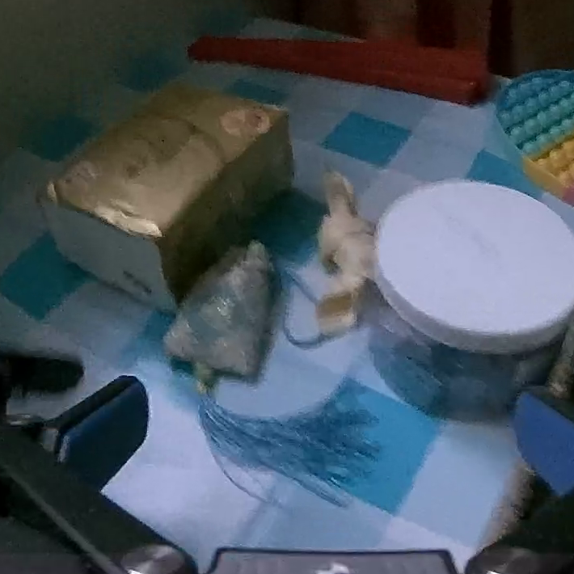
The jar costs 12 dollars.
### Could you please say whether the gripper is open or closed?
The gripper is open.

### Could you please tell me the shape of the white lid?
Round

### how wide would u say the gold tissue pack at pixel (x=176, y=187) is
14.4 cm.

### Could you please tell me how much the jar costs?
12 dollars

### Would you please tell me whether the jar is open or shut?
The jar is shut with its lid on.

